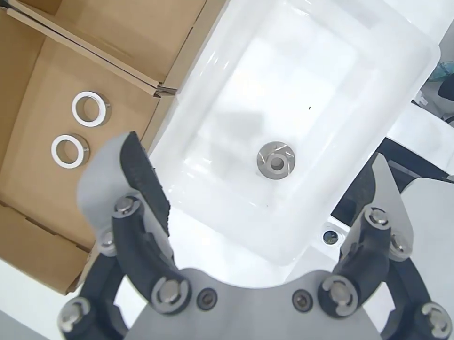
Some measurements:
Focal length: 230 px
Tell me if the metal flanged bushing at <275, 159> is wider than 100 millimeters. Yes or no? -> No
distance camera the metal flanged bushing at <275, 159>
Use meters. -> About 0.319 meters from the camera.
